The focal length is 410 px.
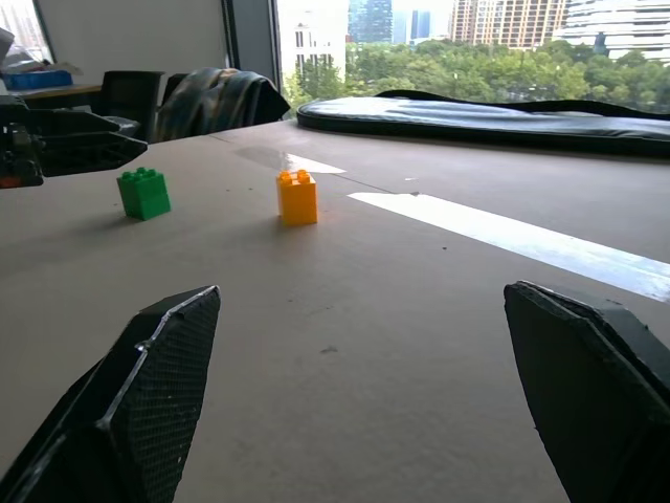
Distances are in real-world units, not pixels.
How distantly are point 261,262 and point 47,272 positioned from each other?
0.16m

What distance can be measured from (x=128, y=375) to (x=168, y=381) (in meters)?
0.01

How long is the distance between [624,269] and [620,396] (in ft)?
0.84

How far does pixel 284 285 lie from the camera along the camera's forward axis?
0.27 meters

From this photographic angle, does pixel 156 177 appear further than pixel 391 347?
Yes

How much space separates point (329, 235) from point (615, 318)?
0.27m

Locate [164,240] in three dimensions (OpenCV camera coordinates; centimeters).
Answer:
(-13.6, -1.0, 34.1)

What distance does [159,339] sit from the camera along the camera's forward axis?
0.232 feet

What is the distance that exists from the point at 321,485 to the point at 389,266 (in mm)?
162

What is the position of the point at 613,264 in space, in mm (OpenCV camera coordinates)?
(191, 8, 274)

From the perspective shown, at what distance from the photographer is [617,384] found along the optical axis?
6.2 cm

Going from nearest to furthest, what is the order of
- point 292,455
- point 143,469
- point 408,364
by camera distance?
point 143,469 < point 292,455 < point 408,364

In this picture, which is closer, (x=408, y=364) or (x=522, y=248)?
(x=408, y=364)

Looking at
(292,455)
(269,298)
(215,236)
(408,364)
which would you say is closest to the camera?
(292,455)

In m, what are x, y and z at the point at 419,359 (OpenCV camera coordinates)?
(0.045, 0.054, 0.206)

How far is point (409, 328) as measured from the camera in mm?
227

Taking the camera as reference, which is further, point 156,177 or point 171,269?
point 156,177

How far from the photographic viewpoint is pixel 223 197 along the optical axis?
0.43 metres

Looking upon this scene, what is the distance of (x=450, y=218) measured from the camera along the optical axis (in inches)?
13.87

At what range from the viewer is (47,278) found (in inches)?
11.53

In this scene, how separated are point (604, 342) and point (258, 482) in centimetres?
13.4

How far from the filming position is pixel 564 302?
0.266 ft

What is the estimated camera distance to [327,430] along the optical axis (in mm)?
173
